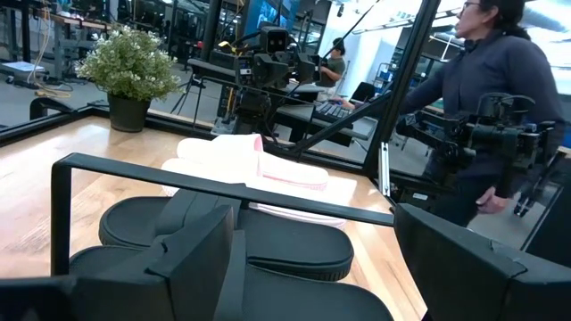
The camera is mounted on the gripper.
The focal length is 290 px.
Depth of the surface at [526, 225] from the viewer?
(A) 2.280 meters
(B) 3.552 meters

B

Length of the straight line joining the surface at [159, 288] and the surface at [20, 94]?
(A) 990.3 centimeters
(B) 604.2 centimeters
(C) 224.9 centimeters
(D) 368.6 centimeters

D

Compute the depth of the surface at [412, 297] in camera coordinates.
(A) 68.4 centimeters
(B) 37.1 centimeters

B

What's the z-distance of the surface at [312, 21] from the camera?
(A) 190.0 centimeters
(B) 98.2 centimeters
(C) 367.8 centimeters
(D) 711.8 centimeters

C

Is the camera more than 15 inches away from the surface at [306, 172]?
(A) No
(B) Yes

B

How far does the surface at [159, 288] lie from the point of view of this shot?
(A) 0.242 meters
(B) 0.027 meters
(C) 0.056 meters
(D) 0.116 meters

C

